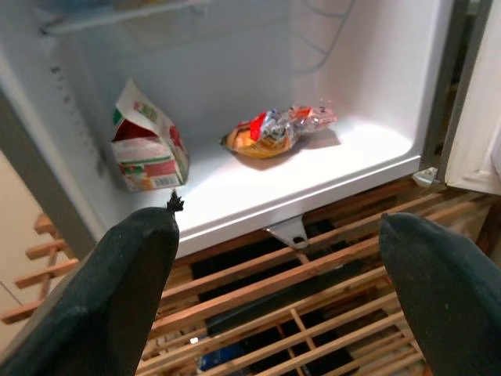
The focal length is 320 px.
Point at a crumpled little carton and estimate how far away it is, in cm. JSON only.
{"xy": [144, 145], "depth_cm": 34.3}
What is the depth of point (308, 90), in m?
0.508
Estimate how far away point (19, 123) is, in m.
0.217
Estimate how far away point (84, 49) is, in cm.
37.1
